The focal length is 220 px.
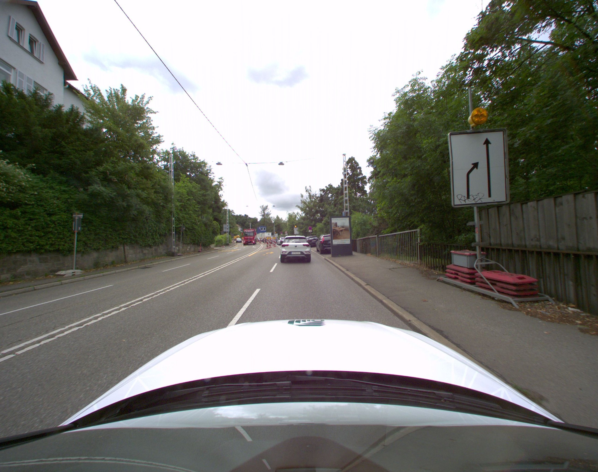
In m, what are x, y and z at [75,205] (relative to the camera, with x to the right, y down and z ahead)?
(-11.43, -1.46, 11.22)

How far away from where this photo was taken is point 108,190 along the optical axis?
40.7 feet

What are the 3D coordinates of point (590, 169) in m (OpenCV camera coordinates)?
(9.78, -2.18, 7.61)

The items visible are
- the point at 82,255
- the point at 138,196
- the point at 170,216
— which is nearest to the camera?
the point at 82,255

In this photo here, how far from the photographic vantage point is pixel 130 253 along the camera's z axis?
50.6 feet

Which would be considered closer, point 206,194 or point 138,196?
point 138,196

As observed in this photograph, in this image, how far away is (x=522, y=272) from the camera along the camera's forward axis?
459 centimetres

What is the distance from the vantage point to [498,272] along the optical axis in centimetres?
455

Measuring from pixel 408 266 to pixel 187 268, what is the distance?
35.2 feet

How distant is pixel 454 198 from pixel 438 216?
248 cm

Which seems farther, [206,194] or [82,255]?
[206,194]

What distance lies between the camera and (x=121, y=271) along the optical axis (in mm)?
12409

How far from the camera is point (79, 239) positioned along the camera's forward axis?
11.4 metres

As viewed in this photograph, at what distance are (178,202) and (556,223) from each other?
25.8 metres

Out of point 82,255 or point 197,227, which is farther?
point 197,227

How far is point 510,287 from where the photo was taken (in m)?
4.10

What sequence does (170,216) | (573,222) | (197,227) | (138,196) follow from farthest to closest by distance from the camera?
(197,227) > (170,216) > (138,196) > (573,222)

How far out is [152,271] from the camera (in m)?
11.8

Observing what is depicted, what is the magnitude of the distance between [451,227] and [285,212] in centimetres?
6238

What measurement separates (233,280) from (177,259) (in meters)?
13.6

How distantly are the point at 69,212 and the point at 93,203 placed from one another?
1076 millimetres

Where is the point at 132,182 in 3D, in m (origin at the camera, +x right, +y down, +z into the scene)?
(-10.57, -3.18, 13.81)

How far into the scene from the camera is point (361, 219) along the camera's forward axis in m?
21.7
